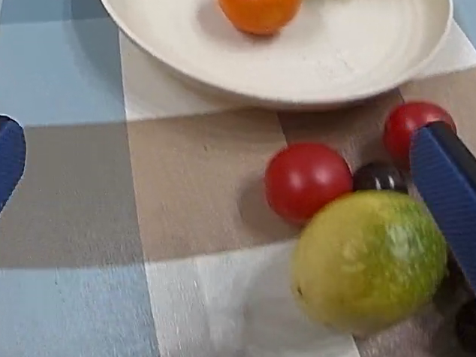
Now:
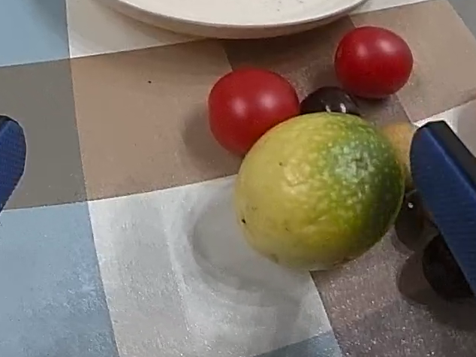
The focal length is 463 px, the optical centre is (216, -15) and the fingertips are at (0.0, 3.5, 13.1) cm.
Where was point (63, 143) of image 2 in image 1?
[122, 207]
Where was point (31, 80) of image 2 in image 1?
[87, 140]
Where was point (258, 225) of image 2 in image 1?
[310, 292]
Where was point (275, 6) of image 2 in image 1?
[327, 75]
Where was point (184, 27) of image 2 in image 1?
[241, 98]
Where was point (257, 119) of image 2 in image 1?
[313, 194]
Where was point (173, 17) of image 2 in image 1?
[232, 89]
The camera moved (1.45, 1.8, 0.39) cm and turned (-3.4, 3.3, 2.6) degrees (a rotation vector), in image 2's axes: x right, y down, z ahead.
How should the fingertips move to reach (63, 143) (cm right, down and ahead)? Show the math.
Match in image 1: (122, 207)
Lens distortion: too large to triangulate
Depth by eye ≈ 15.8 cm
Right of the camera ≈ -5.7 cm
Down from the camera ≈ 5.8 cm
From the fingertips = (right, down, depth) − fingertips = (-5.7, 5.8, 15.8) − (0.0, 3.5, 13.1) = (-5.7, 2.3, 2.7) cm
Would the fingertips close on that exact spot? no
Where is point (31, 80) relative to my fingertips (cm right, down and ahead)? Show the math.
Match in image 1: (87, 140)
Lens distortion: too large to triangulate
Depth by eye ≈ 17.7 cm
Right of the camera ≈ -7.6 cm
Down from the camera ≈ 3.9 cm
From the fingertips = (right, down, depth) − fingertips = (-7.6, 3.9, 17.7) − (0.0, 3.5, 13.1) = (-7.6, 0.4, 4.6) cm
Would the fingertips close on that exact spot? no
